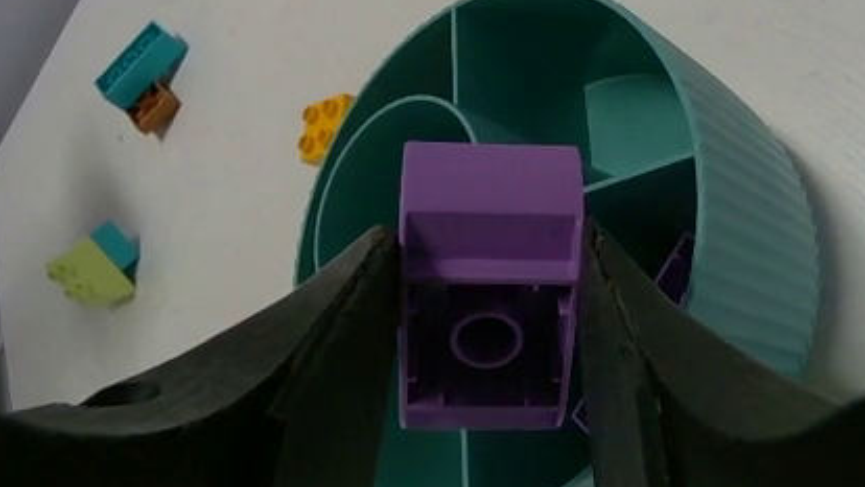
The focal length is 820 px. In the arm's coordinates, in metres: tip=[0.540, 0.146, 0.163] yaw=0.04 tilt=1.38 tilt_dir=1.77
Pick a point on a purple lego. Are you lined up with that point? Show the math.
Purple lego: pixel (489, 214)
Where the gripper would land if lowered straight down: (490, 245)
Gap right in the picture ≈ 0.006 m
Gap up in the picture ≈ 0.002 m
Picture right, in the arm's axes = (cos(yaw), sin(yaw)) = (cos(0.04), sin(0.04)) = (0.999, 0.040)
Picture up, in the arm's axes = (-sin(yaw), cos(yaw)) = (-0.040, 0.999)
Move = gap right × picture right + gap up × picture up = 0.006 × (0.999, 0.040) + 0.002 × (-0.040, 0.999) = (0.006, 0.002) m
Goal = tip + move = (0.540, 0.146) + (0.006, 0.002) = (0.546, 0.148) m
Length of the move = √(0.006² + 0.002²) = 0.006 m
Lined up (within 0.02 m)? 0.006 < 0.02, so yes
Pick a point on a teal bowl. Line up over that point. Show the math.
Teal bowl: pixel (546, 63)
Where the gripper would land if lowered straight down: (490, 245)
Gap right in the picture ≈ -0.050 m (measured in the arm's xy plane; from this camera angle, the point appears right of the landing spot)
Gap up in the picture ≈ 0.097 m
Picture right, in the arm's axes = (cos(yaw), sin(yaw)) = (cos(0.04), sin(0.04)) = (0.999, 0.040)
Picture up, in the arm's axes = (-sin(yaw), cos(yaw)) = (-0.040, 0.999)
Move = gap right × picture right + gap up × picture up = -0.050 × (0.999, 0.040) + 0.097 × (-0.040, 0.999) = (-0.054, 0.095) m
Goal = tip + move = (0.540, 0.146) + (-0.054, 0.095) = (0.486, 0.241) m
Length of the move = √((-0.054)² + 0.095²) = 0.109 m
Lined up already (within 0.02 m)? 0.109 ≥ 0.02, so no
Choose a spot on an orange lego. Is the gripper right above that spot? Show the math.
Orange lego: pixel (318, 122)
Where the gripper would land if lowered straight down: (490, 245)
Gap right in the picture ≈ -0.227 m
Gap up in the picture ≈ 0.146 m
Picture right, in the arm's axes = (cos(yaw), sin(yaw)) = (cos(0.04), sin(0.04)) = (0.999, 0.040)
Picture up, in the arm's axes = (-sin(yaw), cos(yaw)) = (-0.040, 0.999)
Move = gap right × picture right + gap up × picture up = -0.227 × (0.999, 0.040) + 0.146 × (-0.040, 0.999) = (-0.233, 0.137) m
Goal = tip + move = (0.540, 0.146) + (-0.233, 0.137) = (0.307, 0.283) m
Length of the move = √((-0.233)² + 0.137²) = 0.270 m
Lined up (within 0.02 m)? 0.270 ≥ 0.02, so no
